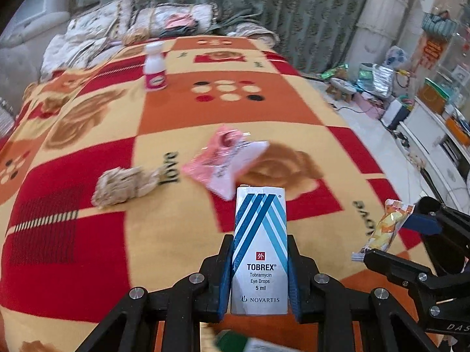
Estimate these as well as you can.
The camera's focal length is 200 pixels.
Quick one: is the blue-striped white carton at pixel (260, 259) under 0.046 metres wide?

yes

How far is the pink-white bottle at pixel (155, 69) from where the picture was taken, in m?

0.31

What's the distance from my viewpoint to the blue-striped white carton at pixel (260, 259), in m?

0.09

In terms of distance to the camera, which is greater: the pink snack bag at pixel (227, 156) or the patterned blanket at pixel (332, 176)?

patterned blanket

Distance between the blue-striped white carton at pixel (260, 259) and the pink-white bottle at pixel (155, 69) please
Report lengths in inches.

16

